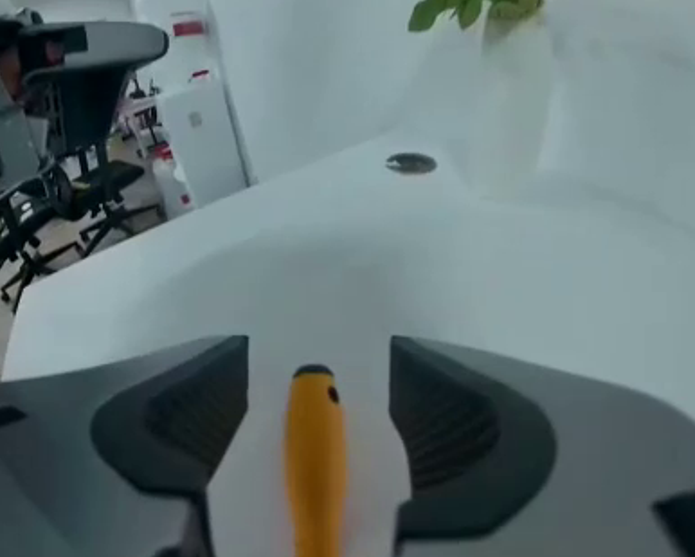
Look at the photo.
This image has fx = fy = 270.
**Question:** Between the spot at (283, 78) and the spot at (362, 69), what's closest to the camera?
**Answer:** The spot at (362, 69), by the look of it.

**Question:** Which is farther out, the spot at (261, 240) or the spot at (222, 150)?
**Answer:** The spot at (222, 150) lies farther out.

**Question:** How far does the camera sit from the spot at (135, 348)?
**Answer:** The camera is 15.9 centimeters from the spot at (135, 348).

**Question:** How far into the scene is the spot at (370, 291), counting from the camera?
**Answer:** About 19.1 centimeters.

